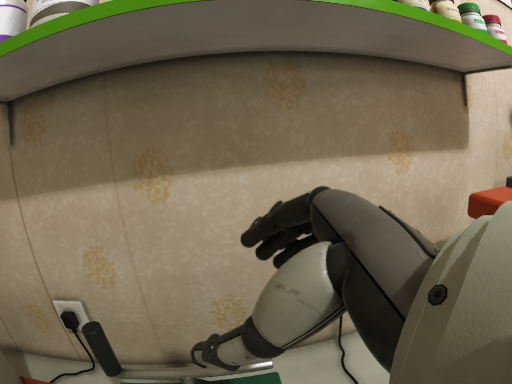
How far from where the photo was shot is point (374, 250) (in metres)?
0.064

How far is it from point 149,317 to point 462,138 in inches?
34.00

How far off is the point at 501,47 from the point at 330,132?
1.282 ft

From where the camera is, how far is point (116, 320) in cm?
49.0

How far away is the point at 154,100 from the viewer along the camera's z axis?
0.418 m

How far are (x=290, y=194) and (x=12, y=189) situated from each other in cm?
58.6

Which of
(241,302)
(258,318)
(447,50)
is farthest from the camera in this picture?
(241,302)

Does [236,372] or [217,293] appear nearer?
[236,372]

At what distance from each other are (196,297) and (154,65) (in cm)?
45.0

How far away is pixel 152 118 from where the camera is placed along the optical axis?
16.69 inches

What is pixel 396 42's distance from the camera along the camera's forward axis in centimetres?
35.9

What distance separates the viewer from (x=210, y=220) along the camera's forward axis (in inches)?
18.76

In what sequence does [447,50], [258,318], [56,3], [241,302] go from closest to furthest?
[258,318] < [56,3] < [447,50] < [241,302]

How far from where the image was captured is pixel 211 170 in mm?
458

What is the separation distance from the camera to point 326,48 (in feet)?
1.375

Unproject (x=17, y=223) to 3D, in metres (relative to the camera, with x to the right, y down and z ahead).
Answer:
(-0.518, 0.068, 0.412)

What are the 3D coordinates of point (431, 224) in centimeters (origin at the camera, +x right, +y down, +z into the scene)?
(43.9, 8.1, 56.4)

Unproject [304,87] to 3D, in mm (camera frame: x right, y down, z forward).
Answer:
(88, -189, 452)

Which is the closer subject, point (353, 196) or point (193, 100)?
point (353, 196)

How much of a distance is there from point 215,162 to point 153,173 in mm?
112

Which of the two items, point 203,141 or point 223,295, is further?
point 223,295

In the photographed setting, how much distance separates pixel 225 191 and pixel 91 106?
29.5cm

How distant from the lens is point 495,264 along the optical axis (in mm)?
28
